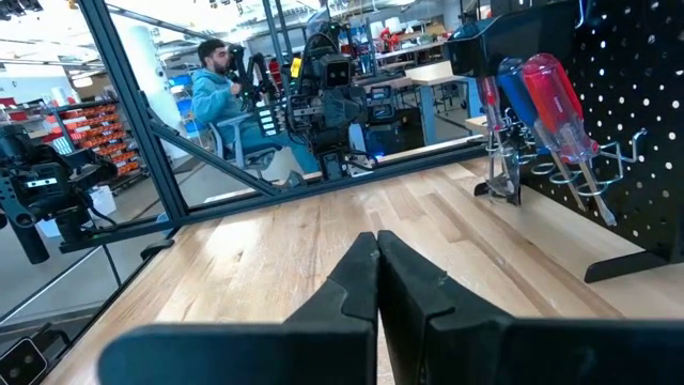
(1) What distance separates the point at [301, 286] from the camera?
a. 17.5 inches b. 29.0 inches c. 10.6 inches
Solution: a
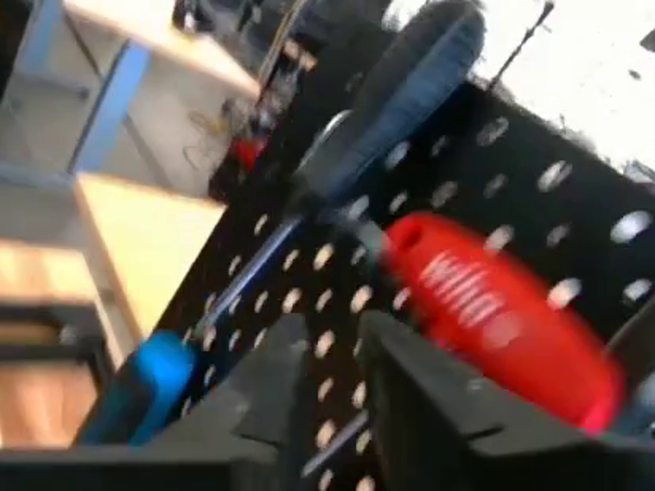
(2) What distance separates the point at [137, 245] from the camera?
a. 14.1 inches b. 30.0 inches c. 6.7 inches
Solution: b
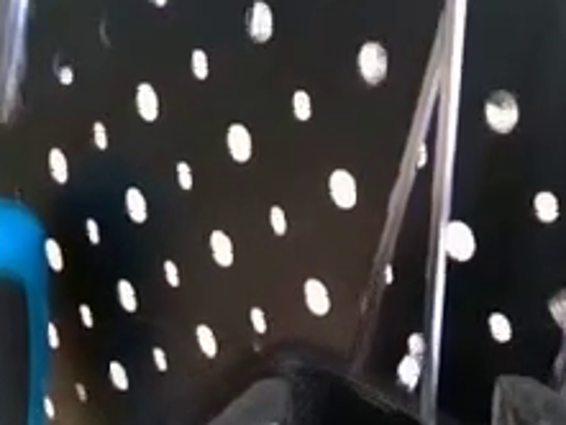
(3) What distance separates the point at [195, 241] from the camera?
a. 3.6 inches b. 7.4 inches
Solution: b
